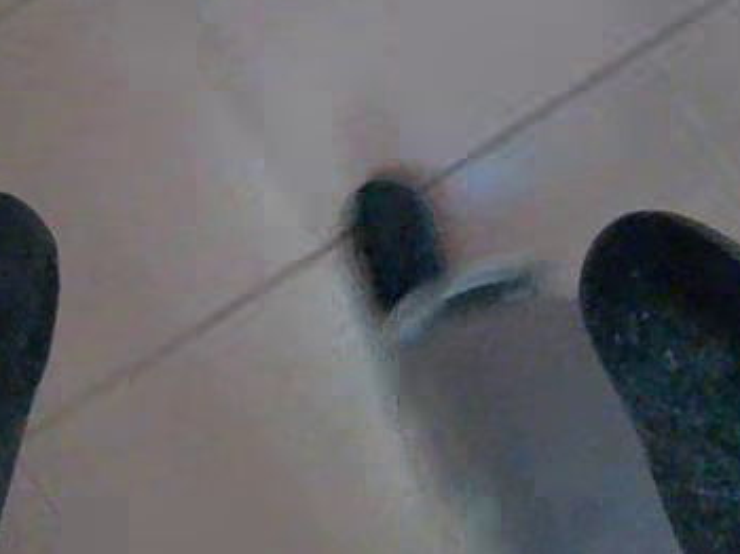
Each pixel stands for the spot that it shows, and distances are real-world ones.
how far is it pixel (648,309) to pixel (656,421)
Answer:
0.011 m
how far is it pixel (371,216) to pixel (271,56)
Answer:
0.142 m
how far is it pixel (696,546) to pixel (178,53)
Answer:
0.604 m
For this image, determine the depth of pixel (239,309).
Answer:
0.671 m
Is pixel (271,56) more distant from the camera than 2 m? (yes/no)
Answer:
No
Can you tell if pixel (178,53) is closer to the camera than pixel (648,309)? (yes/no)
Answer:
No
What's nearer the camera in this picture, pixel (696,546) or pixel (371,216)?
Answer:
Pixel (696,546)
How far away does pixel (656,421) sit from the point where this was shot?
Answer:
0.094 m
